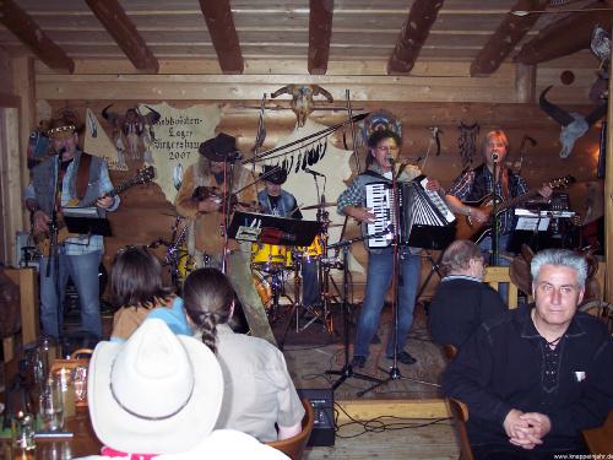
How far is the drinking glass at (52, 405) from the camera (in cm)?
213.0
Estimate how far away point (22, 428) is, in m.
2.10
